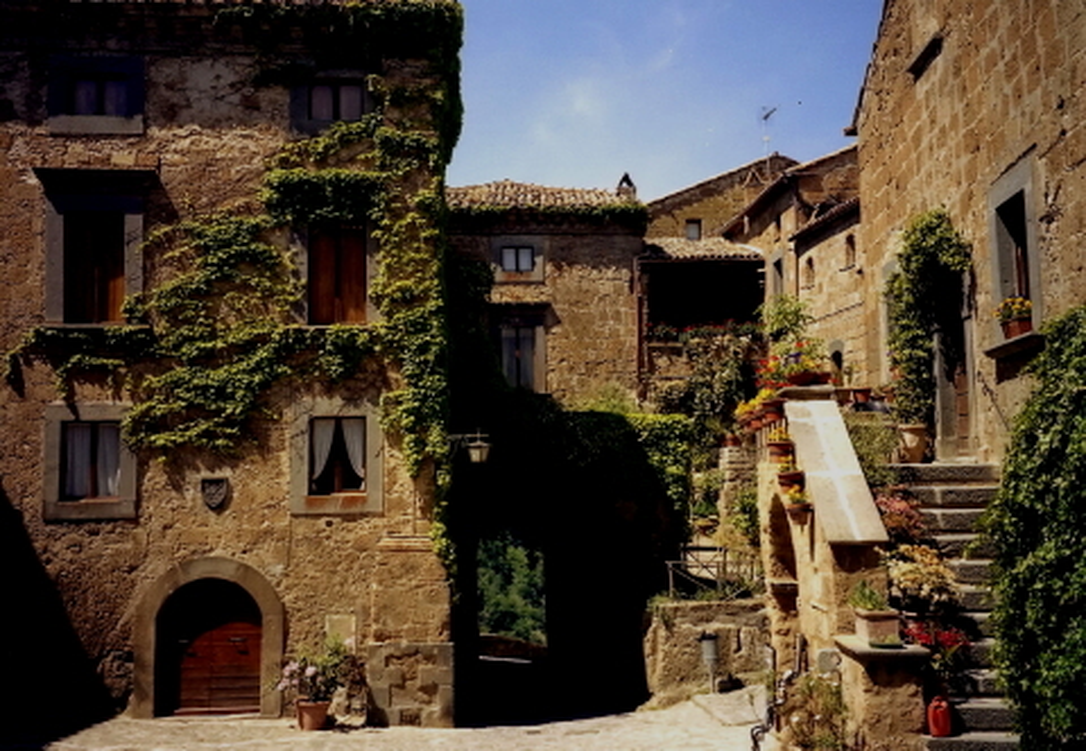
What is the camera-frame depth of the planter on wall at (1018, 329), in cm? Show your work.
Opposite edges: (1002, 331), (1032, 324)
True size across the line of sight ≈ 32.4 cm
Size in pixels = √((1032 - 1002)² + (331 - 324)²) = 31 px
Focal length ≈ 1000 px
Depth = focal length · true size / size in pixels = 1000 · 32.4 / 31 = 1045.2 cm
